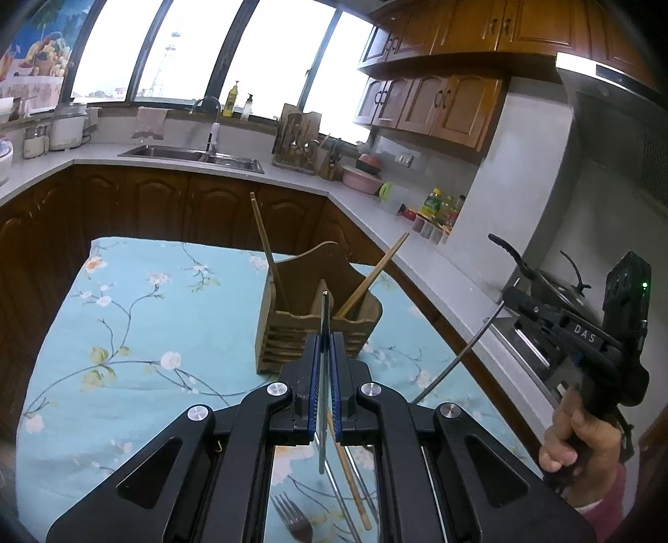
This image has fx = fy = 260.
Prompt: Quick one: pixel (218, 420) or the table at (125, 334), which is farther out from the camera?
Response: The table at (125, 334).

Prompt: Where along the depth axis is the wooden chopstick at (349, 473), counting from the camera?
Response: 23.8 centimetres.

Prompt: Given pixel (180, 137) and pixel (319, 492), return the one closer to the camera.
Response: Pixel (319, 492).

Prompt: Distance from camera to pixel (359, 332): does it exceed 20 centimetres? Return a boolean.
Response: True

